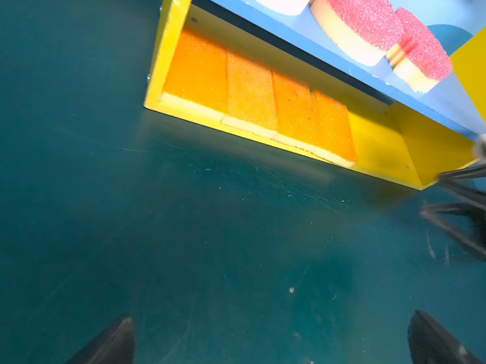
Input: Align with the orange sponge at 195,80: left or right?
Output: left
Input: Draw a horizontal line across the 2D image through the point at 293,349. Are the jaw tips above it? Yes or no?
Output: yes
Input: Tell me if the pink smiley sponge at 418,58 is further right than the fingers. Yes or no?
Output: yes
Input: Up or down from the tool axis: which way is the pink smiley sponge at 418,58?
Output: up
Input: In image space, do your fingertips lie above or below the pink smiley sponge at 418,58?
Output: below
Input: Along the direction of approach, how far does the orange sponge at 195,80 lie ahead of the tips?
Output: 24.1 cm
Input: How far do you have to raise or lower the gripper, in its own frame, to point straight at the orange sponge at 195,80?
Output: up by 3.3 cm
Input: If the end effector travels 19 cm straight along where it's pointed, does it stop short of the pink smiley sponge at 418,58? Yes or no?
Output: yes
